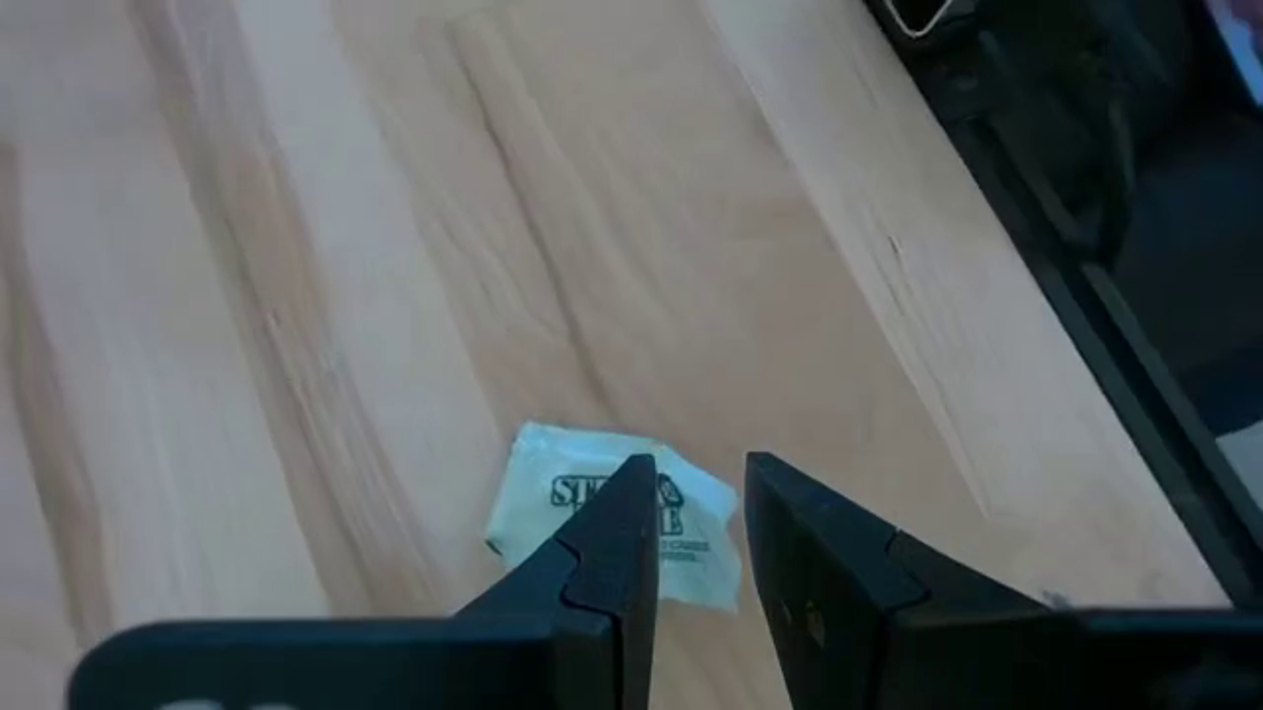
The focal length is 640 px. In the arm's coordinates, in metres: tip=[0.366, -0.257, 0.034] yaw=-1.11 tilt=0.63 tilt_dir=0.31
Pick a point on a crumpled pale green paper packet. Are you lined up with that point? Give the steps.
Crumpled pale green paper packet: at (549, 470)
Spot straight below the gripper: (668, 488)
Gap right in the picture ≈ -0.026 m
Gap up in the picture ≈ 0.004 m
Picture right, in the arm's axes = (cos(yaw), sin(yaw)) = (cos(-1.11), sin(-1.11)) = (0.445, -0.896)
Picture up, in the arm's axes = (-sin(yaw), cos(yaw)) = (0.896, 0.445)
Move = gap right * picture right + gap up * picture up = -0.026 * (0.445, -0.896) + 0.004 * (0.896, 0.445) = (-0.008, 0.025) m
Target = tip + move = (0.366, -0.257) + (-0.008, 0.025) = (0.358, -0.232) m
Distance to move = sqrt((-0.008)^2 + 0.025^2) = 0.026 m
Lined up (within 0.02 m)? 0.026 >= 0.02, so no
